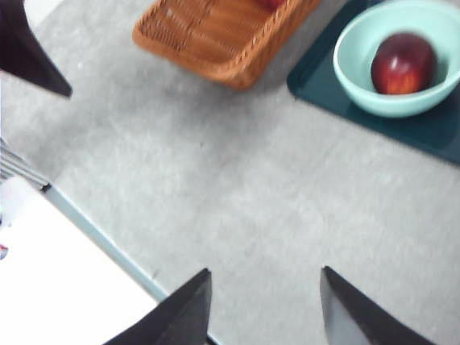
**how far left right up down to get on the plum
A. 4.9 inches left and 2.4 inches down
B. 4.9 inches right and 2.4 inches up
C. 4.9 inches left and 2.4 inches up
D. 4.9 inches right and 2.4 inches down**
B

**Going 20 inches along the direction the fingers point: short of the plum still?
A. Yes
B. No**
B

